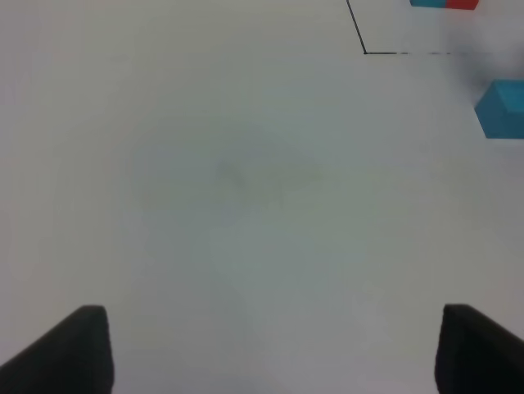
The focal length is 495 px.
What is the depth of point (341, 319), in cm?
34.9
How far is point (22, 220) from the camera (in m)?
0.370
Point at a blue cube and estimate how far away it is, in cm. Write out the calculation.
Position in the image: (501, 110)
Endpoints: (499, 80), (499, 138)
Size in the image = 138 − 80 = 58 px
Physical size ≈ 5.3 cm
Distance = focal length × physical size / size in the image = 495 × 5.3 / 58 = 45.2 cm
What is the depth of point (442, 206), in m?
0.419
